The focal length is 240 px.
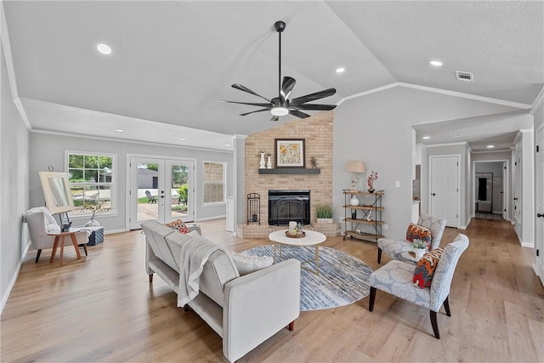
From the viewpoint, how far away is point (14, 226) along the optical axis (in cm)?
332

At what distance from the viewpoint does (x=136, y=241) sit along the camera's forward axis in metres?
5.18

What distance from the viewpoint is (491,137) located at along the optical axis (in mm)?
5746

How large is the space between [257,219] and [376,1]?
470 cm

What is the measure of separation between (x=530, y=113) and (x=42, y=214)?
7.54 metres

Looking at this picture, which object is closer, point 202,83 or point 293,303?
point 293,303

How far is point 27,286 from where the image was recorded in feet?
9.94

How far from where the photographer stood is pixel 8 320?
230cm

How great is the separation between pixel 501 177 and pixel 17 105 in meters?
13.2

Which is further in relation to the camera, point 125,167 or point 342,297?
point 125,167

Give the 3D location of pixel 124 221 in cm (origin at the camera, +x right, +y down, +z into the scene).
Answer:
(-376, 102, 620)

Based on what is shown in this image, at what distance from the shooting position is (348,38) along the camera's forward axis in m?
3.02

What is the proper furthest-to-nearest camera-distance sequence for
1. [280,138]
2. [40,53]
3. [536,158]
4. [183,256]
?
[280,138]
[536,158]
[40,53]
[183,256]

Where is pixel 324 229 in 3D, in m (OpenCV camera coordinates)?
(1.20, 1.09, 5.58)

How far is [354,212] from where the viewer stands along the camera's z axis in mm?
5402

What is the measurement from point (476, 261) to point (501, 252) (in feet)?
3.01

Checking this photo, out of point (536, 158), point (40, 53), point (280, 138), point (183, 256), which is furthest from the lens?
point (280, 138)

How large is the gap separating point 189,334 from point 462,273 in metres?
3.69

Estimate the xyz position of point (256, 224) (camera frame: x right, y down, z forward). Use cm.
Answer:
(-38, 102, 582)

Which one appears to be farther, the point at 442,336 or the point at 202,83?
the point at 202,83

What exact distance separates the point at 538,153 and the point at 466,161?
151 inches

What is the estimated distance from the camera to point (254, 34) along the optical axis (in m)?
2.80

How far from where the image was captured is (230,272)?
1.80 m
